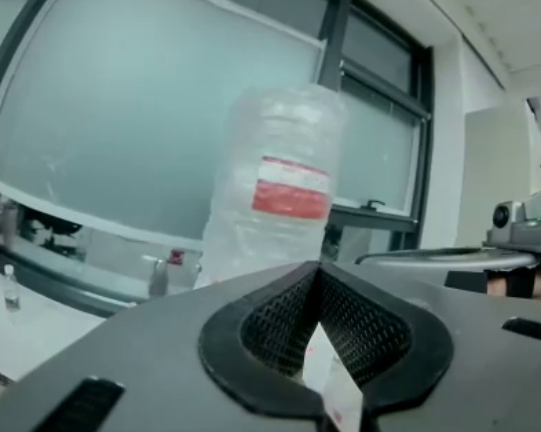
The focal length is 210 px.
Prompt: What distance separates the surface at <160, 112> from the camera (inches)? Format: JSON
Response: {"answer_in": 31.3}

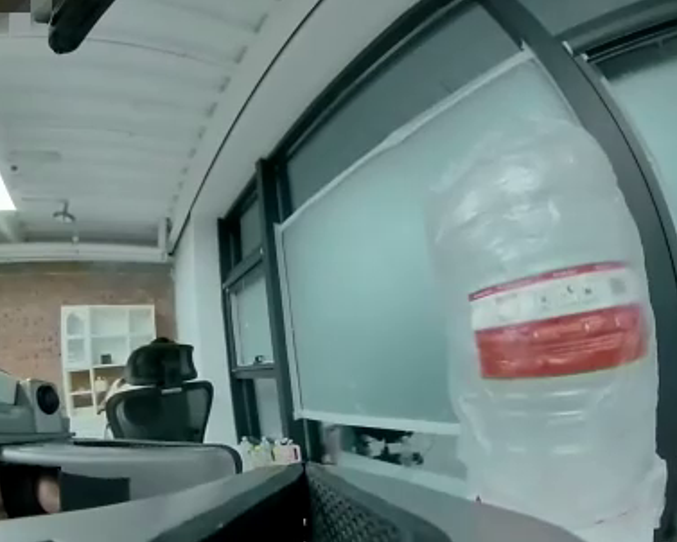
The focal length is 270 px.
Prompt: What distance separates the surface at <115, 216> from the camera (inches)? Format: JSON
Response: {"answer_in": 94.5}

